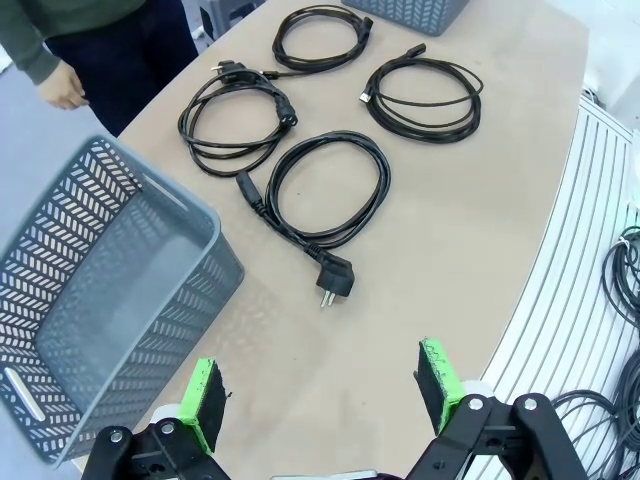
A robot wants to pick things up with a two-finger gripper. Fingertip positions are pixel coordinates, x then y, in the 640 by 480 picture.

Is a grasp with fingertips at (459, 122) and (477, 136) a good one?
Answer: Yes

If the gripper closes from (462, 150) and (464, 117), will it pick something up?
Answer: No

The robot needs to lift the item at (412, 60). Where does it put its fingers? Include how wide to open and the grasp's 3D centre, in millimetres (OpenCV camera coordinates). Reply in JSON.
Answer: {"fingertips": [[464, 112], [487, 120]], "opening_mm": 34, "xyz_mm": [220, -180, 456]}

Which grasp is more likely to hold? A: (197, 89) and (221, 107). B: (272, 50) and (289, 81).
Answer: A

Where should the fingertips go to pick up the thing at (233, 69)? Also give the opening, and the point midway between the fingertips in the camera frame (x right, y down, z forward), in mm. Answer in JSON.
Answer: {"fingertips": [[263, 101], [290, 92]], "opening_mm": 40, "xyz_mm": [-59, -206, 475]}

